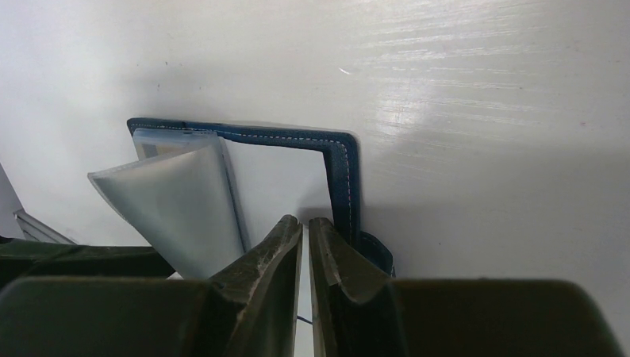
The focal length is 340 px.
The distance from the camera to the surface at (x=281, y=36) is 0.131 meters.
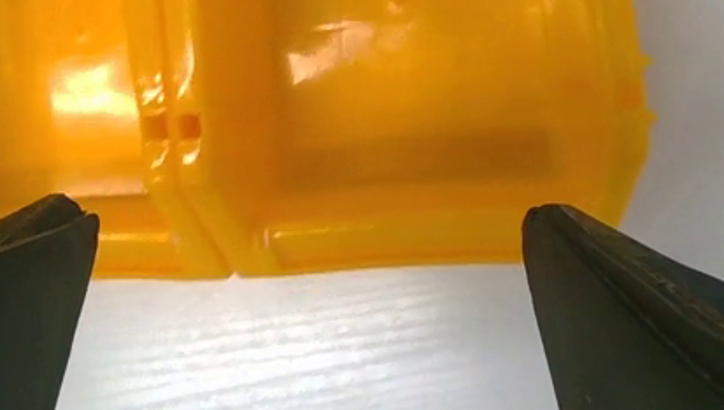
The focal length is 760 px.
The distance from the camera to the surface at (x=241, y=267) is 0.249 meters.
